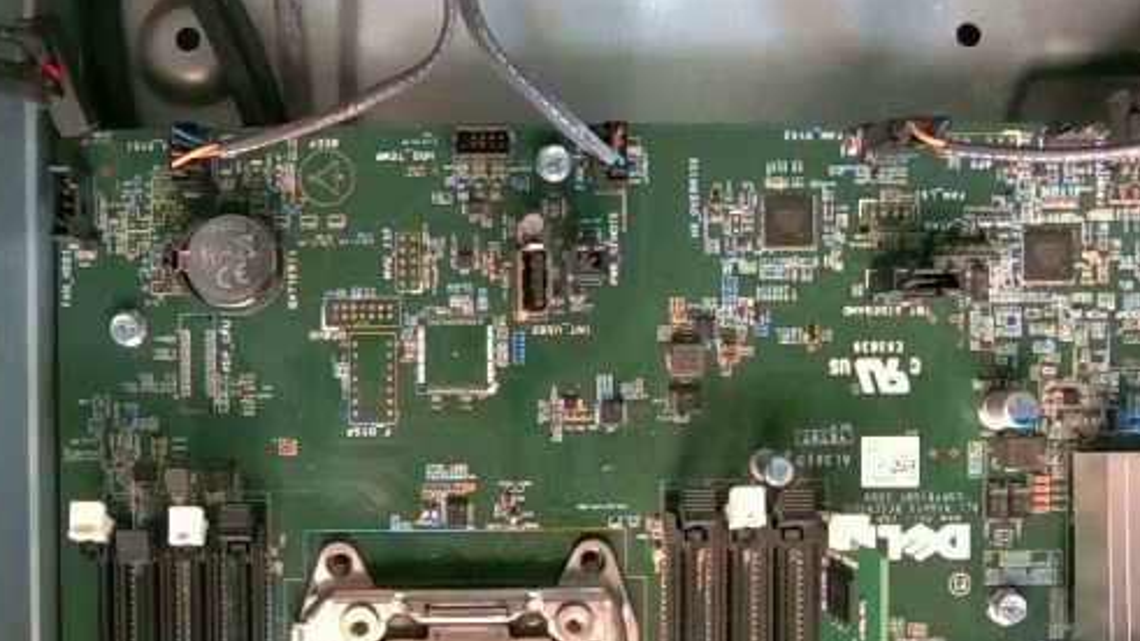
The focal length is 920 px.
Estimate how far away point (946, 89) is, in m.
0.216
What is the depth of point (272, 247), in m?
0.197
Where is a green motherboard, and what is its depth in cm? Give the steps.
Location: (818, 372)
Opposite edges: (61, 521), (1110, 521)
Size in pixels = 1110 - 61 = 1049 px
Actual size ≈ 21.9 cm
Distance = focal length · actual size / size in pixels = 920 · 21.9 / 1049 = 19.2 cm
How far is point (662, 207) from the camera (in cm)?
20.3
